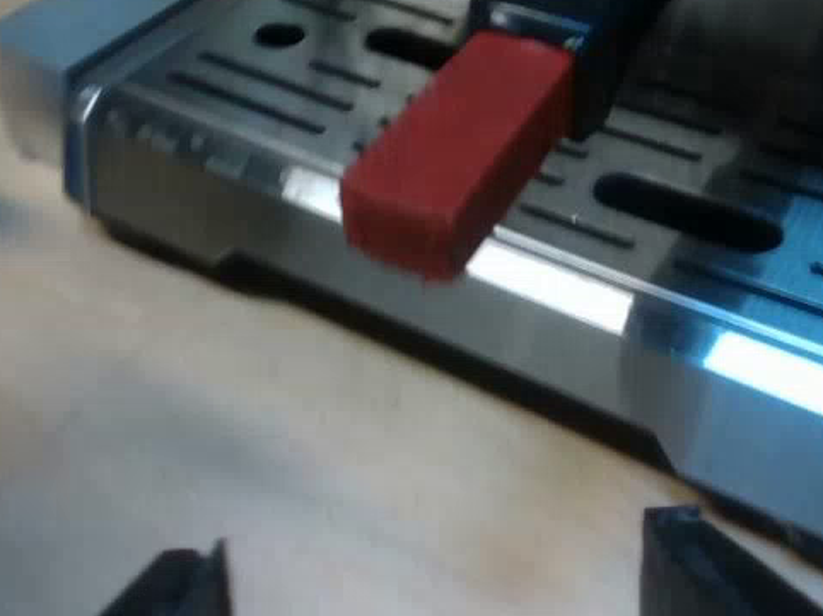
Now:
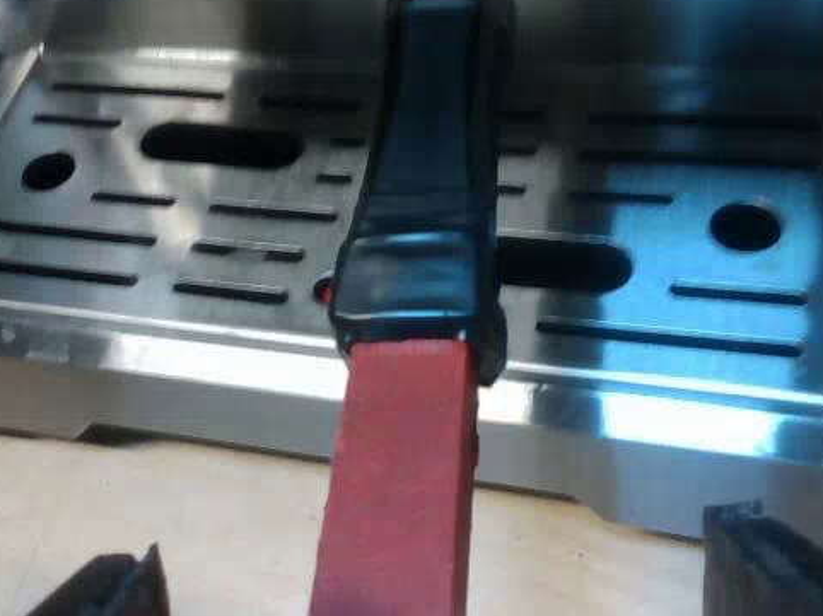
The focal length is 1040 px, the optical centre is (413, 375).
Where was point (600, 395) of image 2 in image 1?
[710, 330]
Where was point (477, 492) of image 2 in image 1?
[552, 425]
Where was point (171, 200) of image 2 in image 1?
[376, 83]
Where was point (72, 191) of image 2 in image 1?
[294, 55]
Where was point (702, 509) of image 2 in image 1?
[775, 477]
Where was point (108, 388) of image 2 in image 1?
[266, 215]
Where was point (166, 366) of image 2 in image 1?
[319, 199]
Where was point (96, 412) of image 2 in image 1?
[244, 239]
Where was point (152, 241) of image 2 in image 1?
[349, 108]
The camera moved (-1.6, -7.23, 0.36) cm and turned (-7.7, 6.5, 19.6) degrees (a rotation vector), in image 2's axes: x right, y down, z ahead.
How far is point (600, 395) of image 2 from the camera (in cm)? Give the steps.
In image 1: (710, 330)
Lens distortion: small
Corrected for the turn = (710, 330) rotated by (7.7, -6.5, -19.6) degrees = (537, 116)
Shift in y = 116 - 395 = -279 px
Pixels from centre = 116 - 375 = -259 px
Depth = (focal length * move down - pixels from centre * move ahead) / shift = (1040 * (-7.23) - (-259) * 0.36) / (-279) = (-7519.2 - (-93.24)) / (-279) = -7425.96 / (-279) = 26.6 cm
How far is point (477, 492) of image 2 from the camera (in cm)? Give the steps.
In image 1: (552, 425)
Lens distortion: small
Corrected for the turn = (552, 425) rotated by (7.7, -6.5, -19.6) degrees = (421, 258)
Shift in y = 258 - 492 = -234 px
Pixels from centre = 258 - 375 = -117 px
Depth = (focal length * move down - pixels from centre * move ahead) / shift = (1040 * (-7.23) - (-117) * 0.36) / (-234) = (-7519.2 - (-42.12)) / (-234) = -7477.08 / (-234) = 32.0 cm
